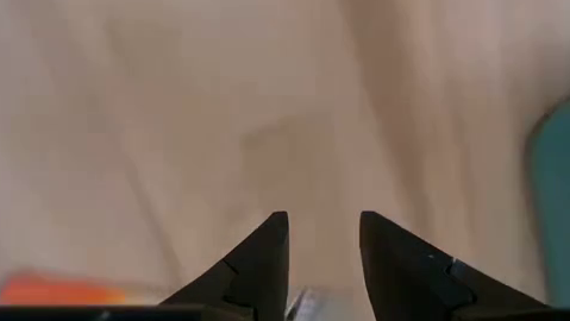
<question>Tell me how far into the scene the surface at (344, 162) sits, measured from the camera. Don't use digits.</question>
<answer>twenty centimetres</answer>
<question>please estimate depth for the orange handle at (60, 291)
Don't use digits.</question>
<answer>seventeen centimetres</answer>
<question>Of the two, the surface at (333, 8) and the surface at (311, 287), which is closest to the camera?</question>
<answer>the surface at (333, 8)</answer>
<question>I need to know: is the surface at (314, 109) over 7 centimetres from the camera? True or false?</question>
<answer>true</answer>
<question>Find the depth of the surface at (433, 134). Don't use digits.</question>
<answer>twenty-one centimetres</answer>
